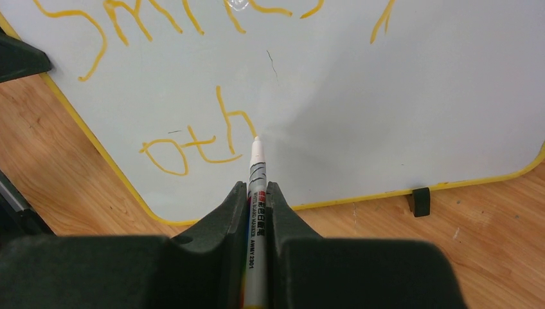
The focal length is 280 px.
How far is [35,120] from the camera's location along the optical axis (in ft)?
1.34

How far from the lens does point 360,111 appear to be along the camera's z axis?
0.20 m

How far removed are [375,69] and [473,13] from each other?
6.1 cm

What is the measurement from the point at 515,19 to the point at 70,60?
277 mm

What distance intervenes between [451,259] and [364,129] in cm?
15.0

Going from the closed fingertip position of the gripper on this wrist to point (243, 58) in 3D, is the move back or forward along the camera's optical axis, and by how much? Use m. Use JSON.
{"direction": "forward", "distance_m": 0.028}

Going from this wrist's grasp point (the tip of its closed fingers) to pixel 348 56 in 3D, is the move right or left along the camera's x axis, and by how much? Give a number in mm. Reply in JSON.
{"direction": "right", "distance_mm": 56}

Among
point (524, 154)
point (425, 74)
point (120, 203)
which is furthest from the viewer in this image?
point (120, 203)

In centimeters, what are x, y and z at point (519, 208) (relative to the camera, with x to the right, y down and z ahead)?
(22.3, 5.0, 24.4)

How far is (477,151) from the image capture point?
0.22 metres

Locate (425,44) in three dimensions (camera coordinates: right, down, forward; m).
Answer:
(0.096, -0.067, 0.170)

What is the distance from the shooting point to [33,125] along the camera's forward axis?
407 mm

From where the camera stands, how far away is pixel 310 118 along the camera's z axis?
20.4 cm

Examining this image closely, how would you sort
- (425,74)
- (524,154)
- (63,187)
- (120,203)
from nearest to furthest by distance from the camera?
(425,74) → (524,154) → (120,203) → (63,187)

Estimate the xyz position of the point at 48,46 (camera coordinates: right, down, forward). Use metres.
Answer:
(-0.141, -0.068, 0.174)

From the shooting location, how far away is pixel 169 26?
16.5 cm

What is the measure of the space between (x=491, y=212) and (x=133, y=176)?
322 millimetres

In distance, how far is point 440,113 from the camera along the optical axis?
0.20m

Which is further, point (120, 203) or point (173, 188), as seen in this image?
point (120, 203)

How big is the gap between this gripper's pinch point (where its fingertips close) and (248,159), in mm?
82

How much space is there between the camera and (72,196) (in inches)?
14.05

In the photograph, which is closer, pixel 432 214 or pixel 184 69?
pixel 184 69

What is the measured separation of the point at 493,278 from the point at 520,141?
0.391ft

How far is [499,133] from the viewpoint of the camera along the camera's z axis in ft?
0.68

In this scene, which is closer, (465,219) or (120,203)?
(465,219)

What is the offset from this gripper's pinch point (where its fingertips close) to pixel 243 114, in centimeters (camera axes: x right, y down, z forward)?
(-1.3, -4.7, 5.5)

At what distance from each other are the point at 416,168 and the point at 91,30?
0.25 metres
